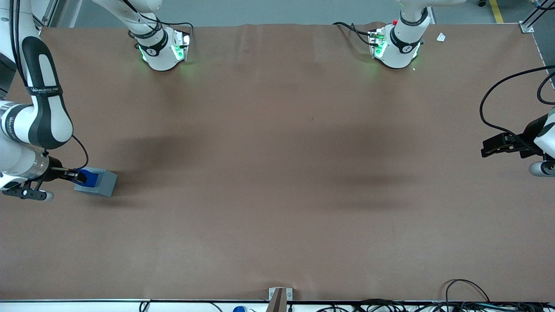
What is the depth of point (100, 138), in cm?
118.4
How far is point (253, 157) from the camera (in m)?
1.144
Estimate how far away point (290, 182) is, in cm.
110.2
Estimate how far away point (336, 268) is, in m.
0.990
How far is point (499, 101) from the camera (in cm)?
120.4
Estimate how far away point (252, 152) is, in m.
1.147
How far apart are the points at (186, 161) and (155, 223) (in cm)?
25.9
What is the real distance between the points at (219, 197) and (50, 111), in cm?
58.3
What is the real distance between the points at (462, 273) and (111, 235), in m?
1.244
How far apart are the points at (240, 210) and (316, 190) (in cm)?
29.5
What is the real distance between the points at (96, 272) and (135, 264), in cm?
13.6
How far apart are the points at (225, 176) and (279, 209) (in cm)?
25.1
